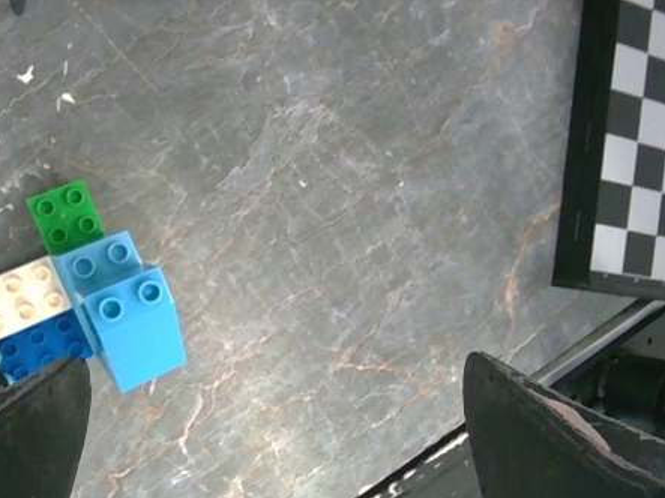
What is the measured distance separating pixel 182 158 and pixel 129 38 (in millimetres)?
78

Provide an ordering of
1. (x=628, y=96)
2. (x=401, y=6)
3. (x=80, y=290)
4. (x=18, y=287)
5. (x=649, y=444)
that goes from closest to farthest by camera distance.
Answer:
(x=649, y=444), (x=80, y=290), (x=18, y=287), (x=401, y=6), (x=628, y=96)

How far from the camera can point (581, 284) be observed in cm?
53.5

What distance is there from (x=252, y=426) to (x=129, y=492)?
90 mm

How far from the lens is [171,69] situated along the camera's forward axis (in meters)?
0.404

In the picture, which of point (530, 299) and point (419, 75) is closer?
point (419, 75)

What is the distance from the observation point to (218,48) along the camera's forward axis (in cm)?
41.8

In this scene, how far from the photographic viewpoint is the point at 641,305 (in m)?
0.607

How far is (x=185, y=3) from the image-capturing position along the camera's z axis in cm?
40.8

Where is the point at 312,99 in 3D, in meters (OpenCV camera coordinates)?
(-0.015, -0.101, 0.450)

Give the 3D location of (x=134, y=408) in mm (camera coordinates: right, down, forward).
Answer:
(-125, 100, 393)

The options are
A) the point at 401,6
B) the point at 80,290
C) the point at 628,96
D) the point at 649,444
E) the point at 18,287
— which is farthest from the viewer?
the point at 628,96

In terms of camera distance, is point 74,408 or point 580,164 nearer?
point 74,408

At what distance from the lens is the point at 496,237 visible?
0.527m

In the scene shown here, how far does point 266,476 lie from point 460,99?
0.312m

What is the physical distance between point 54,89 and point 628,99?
0.428 meters

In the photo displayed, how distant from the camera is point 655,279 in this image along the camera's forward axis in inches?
21.96

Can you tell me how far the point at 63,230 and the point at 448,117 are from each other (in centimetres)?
29.7

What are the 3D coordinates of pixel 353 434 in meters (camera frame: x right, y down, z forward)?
(0.014, 0.135, 0.467)

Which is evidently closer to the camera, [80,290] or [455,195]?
[80,290]

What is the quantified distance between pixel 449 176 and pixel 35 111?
295 millimetres

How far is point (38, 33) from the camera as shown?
0.367m

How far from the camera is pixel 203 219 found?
0.414 meters
